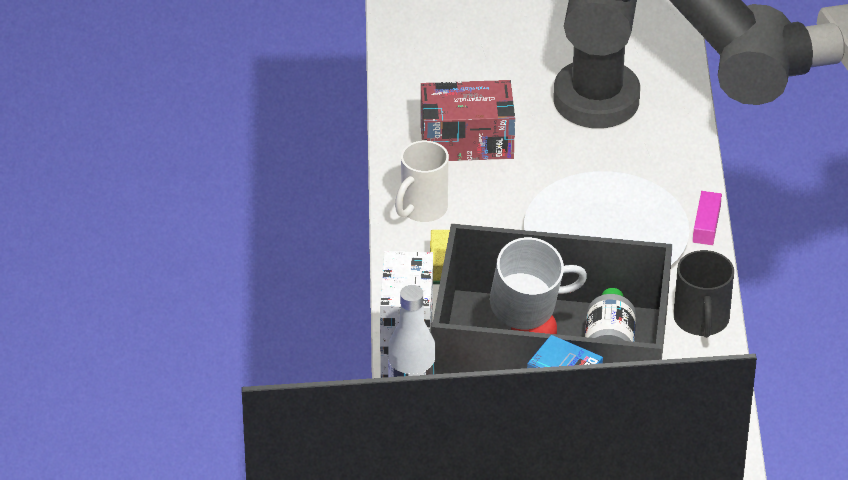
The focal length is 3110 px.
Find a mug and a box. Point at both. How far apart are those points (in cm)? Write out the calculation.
Mug: at (703, 292), depth: about 416.2 cm
Box: at (469, 118), depth: about 442.1 cm
Gap across the image: about 39.3 cm
Depth gap = 442.1 - 416.2 = 25.9 cm
Total distance = sqrt(gap across the image^2 + depth gap^2) = sqrt(39.3^2 + 25.9^2) = 47.1 cm
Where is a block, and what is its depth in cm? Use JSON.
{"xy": [707, 218], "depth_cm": 434.6}
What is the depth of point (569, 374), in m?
3.504
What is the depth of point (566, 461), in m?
3.604
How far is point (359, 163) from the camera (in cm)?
553.2
